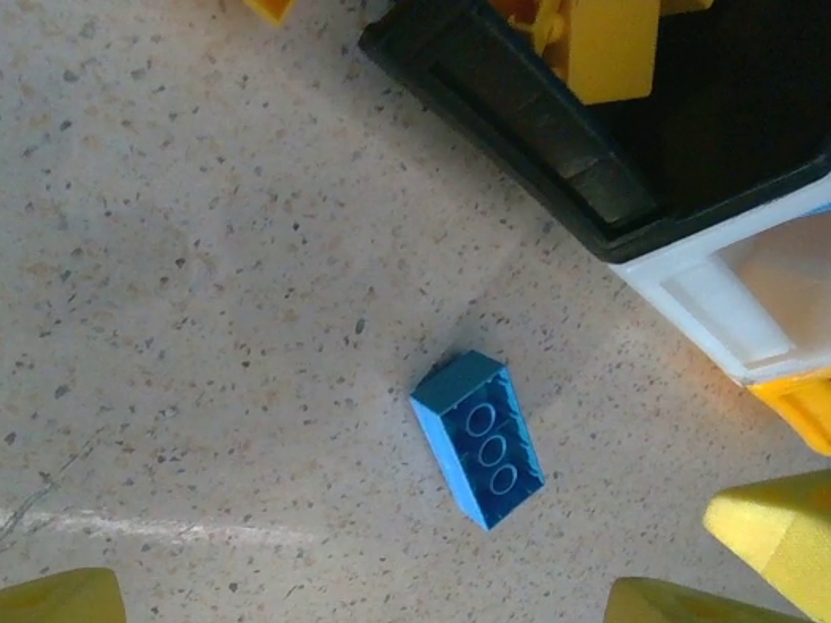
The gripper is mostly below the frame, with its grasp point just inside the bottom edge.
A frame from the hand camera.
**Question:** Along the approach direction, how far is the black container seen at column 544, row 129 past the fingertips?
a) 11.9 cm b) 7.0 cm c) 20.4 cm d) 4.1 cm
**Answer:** a) 11.9 cm

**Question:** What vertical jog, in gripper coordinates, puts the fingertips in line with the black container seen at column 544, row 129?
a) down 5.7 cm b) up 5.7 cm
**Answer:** b) up 5.7 cm

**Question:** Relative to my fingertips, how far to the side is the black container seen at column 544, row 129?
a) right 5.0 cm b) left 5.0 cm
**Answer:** a) right 5.0 cm

